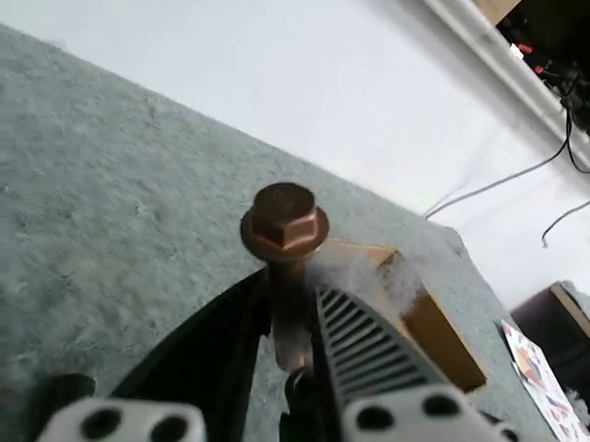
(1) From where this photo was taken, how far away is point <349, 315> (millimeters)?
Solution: I'd say 109 millimeters.
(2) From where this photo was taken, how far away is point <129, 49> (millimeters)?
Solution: I'd say 398 millimeters.
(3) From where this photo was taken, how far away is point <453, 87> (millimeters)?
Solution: I'd say 541 millimeters.
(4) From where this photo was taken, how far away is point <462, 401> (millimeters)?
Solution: I'd say 78 millimeters.
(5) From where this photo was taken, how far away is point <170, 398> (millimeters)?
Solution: I'd say 82 millimeters.
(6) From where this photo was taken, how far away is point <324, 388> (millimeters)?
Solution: I'd say 89 millimeters.
